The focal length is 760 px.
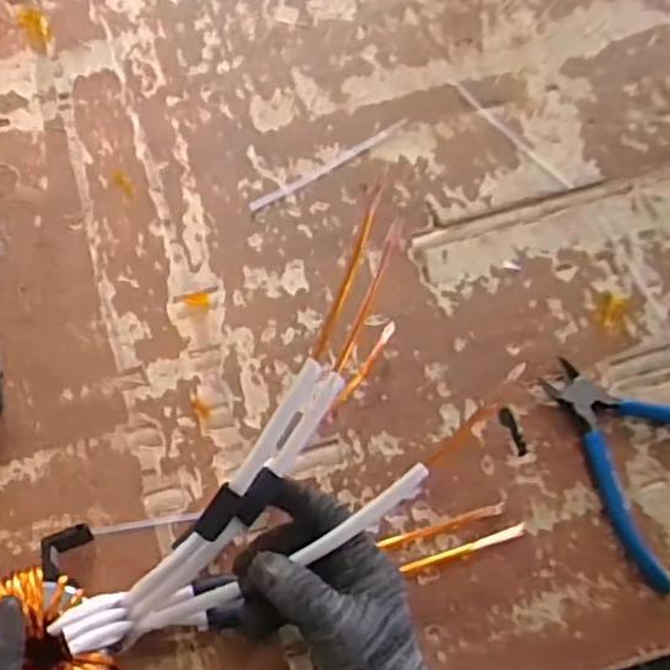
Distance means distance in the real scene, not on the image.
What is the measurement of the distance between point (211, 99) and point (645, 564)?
0.44 metres

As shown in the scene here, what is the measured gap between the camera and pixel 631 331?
0.57 meters

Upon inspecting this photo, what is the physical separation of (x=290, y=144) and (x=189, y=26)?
13.3 centimetres

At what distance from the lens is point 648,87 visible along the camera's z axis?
654 millimetres

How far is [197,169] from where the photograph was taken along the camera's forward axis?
0.57m

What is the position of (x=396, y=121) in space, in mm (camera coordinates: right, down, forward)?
(39, -154, 608)

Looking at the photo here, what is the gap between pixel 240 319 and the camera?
52.6cm

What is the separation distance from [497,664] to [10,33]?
575 millimetres

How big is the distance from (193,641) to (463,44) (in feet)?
1.61

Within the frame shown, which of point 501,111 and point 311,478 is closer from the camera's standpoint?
point 311,478

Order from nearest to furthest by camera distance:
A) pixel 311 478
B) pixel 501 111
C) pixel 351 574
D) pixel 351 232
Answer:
pixel 351 574
pixel 311 478
pixel 351 232
pixel 501 111

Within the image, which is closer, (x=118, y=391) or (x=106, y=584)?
(x=106, y=584)

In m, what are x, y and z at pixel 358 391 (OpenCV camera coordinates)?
(0.013, 0.040, 0.513)

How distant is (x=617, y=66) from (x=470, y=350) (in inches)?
10.66

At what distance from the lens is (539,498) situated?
0.50m

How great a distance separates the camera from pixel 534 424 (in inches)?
20.60

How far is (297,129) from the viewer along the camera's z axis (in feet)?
1.95

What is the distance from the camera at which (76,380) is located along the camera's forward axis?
0.48 metres

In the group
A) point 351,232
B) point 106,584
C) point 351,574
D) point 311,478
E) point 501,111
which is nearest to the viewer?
point 351,574

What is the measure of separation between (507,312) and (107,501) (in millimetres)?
301

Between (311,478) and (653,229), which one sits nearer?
(311,478)

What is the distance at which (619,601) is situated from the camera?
49.0 cm

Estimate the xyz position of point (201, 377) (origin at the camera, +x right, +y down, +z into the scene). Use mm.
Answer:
(-91, 29, 502)
